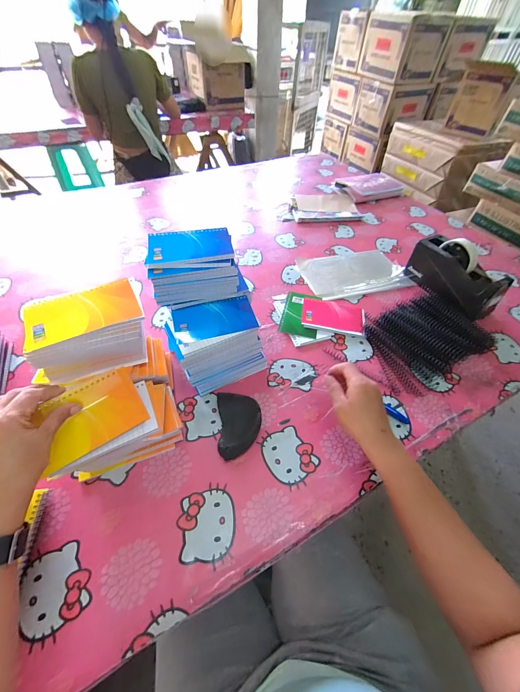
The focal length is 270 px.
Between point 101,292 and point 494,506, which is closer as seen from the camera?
point 101,292

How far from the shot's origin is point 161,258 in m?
0.416

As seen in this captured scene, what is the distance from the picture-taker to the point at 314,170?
3.760 feet

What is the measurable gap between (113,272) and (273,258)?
1.480ft

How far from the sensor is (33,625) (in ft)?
0.971

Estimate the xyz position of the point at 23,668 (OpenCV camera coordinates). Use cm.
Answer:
(-24.0, 32.7, 27.7)

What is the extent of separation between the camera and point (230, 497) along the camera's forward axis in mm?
378

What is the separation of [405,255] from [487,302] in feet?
0.825

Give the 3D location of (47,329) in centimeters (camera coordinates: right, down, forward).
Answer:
(-25.8, -2.0, 33.1)

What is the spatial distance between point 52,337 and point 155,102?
5.438 feet

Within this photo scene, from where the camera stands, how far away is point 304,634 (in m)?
0.390

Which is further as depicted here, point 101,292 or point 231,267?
point 231,267

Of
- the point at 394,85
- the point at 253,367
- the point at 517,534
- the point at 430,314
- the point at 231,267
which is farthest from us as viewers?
the point at 394,85

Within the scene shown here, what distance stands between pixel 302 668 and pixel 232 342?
0.425 m

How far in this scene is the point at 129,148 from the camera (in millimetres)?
1419

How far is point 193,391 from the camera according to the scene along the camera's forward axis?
48.4 centimetres

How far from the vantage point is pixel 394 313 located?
0.582 meters

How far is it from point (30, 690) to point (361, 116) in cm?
298.3

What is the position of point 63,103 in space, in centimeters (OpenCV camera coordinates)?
(-123.2, -152.7, 171.6)

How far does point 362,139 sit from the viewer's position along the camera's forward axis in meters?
2.177

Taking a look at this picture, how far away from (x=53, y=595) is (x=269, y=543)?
252 mm

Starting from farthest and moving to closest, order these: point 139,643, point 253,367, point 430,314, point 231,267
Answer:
point 430,314
point 253,367
point 231,267
point 139,643
